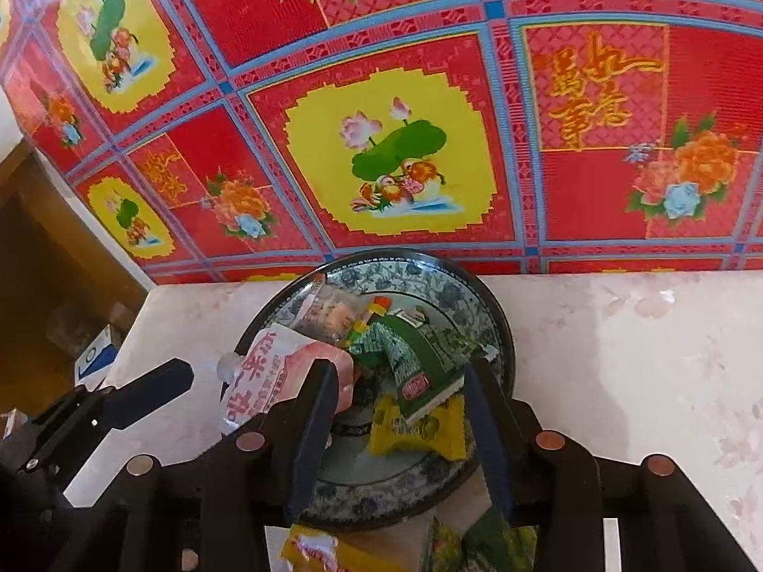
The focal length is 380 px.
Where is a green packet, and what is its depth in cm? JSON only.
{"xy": [427, 356], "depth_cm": 17.3}
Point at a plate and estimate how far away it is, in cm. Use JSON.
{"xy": [362, 490], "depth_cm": 16.3}
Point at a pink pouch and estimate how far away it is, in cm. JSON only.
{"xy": [279, 359], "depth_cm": 19.3}
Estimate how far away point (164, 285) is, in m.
0.358
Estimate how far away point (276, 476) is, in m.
0.068
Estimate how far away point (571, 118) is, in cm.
15.6
